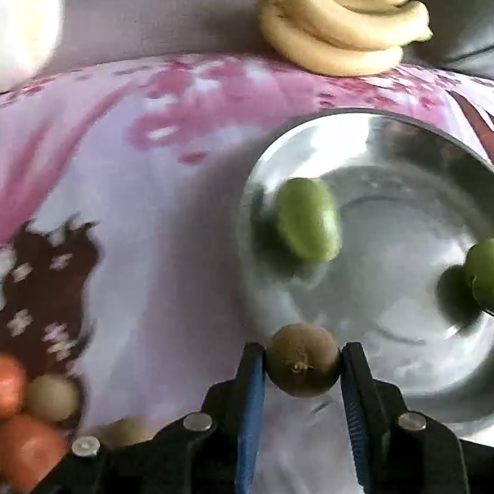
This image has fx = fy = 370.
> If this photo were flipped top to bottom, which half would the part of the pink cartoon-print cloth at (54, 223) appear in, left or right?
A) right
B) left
B
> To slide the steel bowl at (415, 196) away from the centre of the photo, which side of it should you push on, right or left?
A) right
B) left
B
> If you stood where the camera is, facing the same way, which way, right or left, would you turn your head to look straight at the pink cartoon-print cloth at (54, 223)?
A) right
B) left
B
